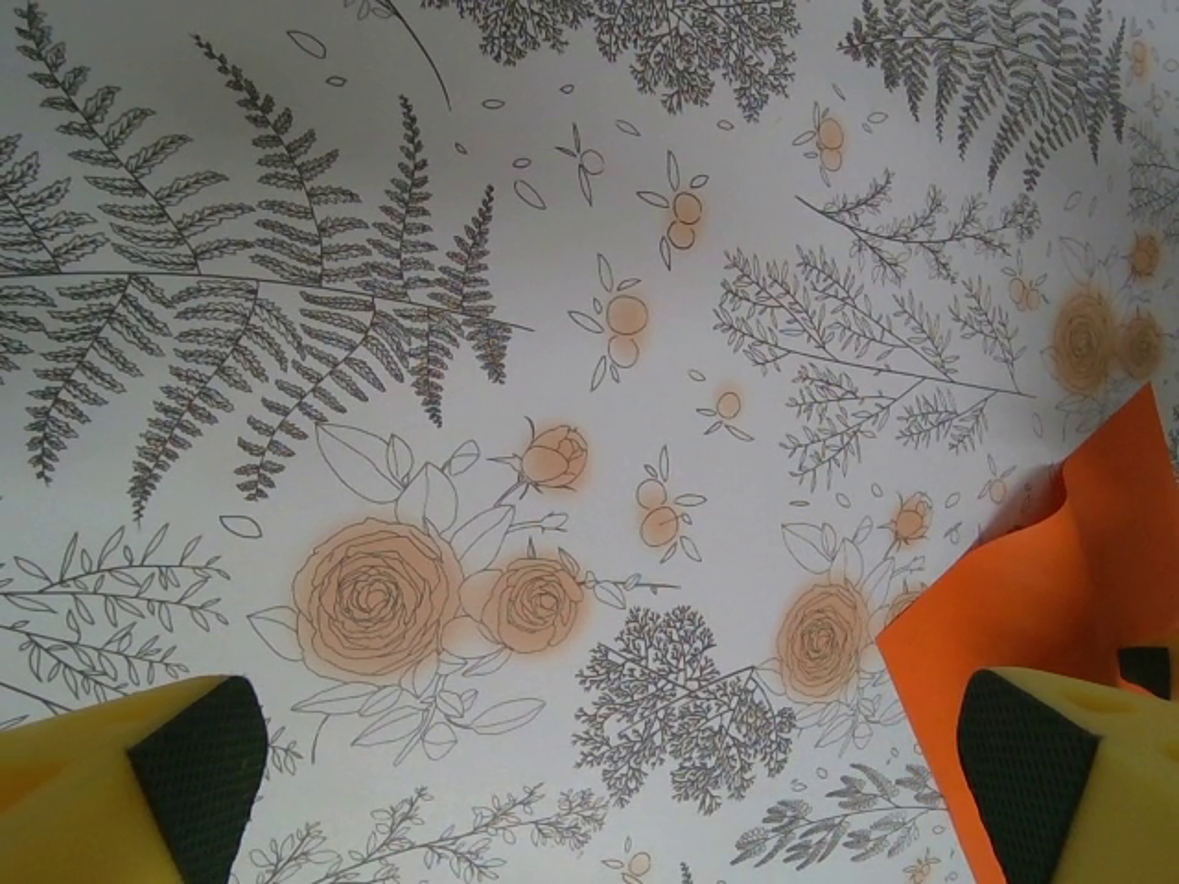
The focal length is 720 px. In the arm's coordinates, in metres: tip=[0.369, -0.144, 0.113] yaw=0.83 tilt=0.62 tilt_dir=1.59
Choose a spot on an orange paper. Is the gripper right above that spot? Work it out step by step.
Orange paper: at (1074, 588)
Spot straight below the gripper: (429, 569)
Offset right in the picture ≈ 0.264 m
Offset up in the picture ≈ -0.037 m
Picture right, in the arm's axes = (cos(yaw), sin(yaw)) = (cos(0.83), sin(0.83)) = (0.675, 0.738)
Picture up, in the arm's axes = (-sin(yaw), cos(yaw)) = (-0.738, 0.675)
Move = offset right × picture right + offset up × picture up = 0.264 × (0.675, 0.738) + (-0.037) × (-0.738, 0.675) = (0.206, 0.170) m
Target = tip + move = (0.369, -0.144) + (0.206, 0.170) = (0.575, 0.026) m
Length of the move = √(0.206² + 0.170²) = 0.267 m
Lined up (within 0.02 m)? 0.267 ≥ 0.02, so no
